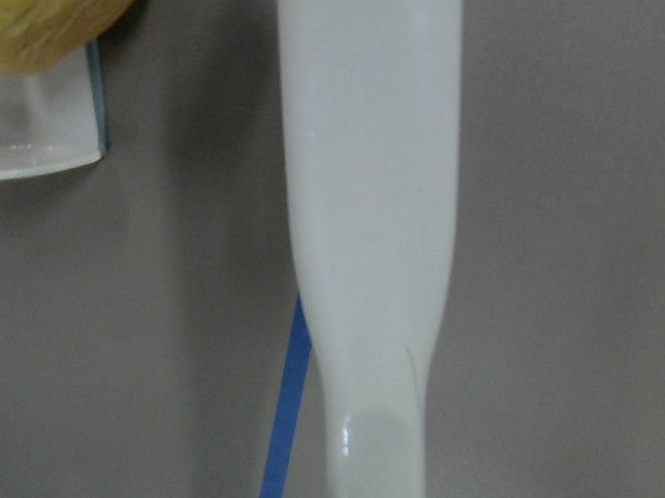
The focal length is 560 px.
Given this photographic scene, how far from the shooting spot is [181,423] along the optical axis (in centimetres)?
24.3

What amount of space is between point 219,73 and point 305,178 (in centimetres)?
12.4

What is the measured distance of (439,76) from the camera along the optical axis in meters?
0.115

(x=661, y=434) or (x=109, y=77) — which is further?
(x=661, y=434)

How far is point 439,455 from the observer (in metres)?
0.247

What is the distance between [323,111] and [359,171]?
0.55 inches

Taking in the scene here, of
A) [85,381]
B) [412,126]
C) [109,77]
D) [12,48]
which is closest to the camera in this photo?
[412,126]

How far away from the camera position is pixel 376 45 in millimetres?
111

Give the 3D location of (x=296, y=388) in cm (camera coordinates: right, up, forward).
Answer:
(-1.5, -6.1, 24.1)

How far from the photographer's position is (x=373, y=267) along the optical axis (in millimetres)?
114

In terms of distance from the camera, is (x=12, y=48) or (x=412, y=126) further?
(x=12, y=48)

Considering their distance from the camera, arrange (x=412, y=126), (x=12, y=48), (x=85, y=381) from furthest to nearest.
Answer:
(x=85, y=381), (x=12, y=48), (x=412, y=126)

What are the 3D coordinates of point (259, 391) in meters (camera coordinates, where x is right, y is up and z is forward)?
(-0.032, -0.062, 0.241)

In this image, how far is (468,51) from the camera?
21.9cm

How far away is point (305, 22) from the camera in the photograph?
112 mm

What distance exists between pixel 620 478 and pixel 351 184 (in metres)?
0.219

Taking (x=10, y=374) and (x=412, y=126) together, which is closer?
(x=412, y=126)

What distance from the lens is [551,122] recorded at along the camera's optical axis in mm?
224

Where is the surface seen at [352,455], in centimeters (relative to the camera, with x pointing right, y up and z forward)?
(0.4, -4.3, 11.6)

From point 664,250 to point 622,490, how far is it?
0.359ft

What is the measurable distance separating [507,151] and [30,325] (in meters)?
0.211

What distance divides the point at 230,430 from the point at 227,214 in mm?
96

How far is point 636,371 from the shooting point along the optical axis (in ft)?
0.792
